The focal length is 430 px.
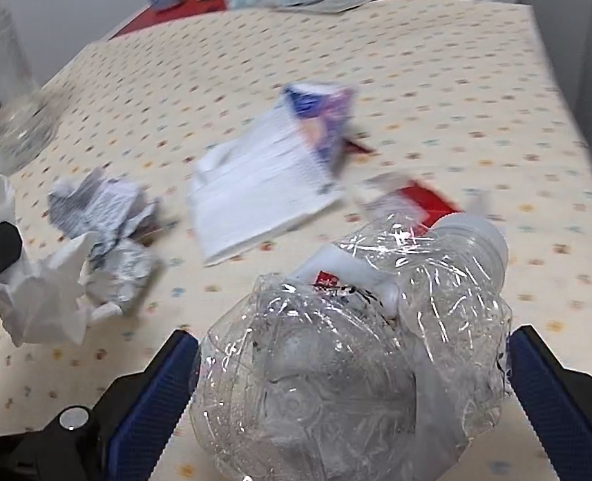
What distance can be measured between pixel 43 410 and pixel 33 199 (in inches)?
8.75

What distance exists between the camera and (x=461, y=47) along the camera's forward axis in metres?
0.400

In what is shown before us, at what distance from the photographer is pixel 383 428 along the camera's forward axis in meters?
0.098

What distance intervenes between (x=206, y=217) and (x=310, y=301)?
6.76 inches

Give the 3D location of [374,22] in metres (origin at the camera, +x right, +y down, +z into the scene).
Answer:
(0.092, -0.272, 0.473)

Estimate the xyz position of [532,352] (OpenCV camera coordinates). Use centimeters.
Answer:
(5.7, 2.9, 9.0)

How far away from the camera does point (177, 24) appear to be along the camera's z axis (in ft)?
1.878

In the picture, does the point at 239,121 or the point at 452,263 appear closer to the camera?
the point at 452,263

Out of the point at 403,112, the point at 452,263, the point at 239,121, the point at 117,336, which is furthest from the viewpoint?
the point at 239,121

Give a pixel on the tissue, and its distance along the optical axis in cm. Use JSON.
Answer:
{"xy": [41, 299], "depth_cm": 17.8}

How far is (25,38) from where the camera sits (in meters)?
1.118

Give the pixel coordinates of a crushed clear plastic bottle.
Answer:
(351, 389)

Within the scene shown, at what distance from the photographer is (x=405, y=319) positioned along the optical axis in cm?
10.6

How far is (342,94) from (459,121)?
4.32 inches

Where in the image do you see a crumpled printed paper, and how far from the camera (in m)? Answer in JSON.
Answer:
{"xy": [103, 210], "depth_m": 0.258}

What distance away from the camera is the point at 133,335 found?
23.6 cm

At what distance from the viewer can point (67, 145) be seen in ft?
1.318

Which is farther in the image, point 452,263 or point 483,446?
point 483,446

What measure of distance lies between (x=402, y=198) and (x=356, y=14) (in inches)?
14.02

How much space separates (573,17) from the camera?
469 millimetres
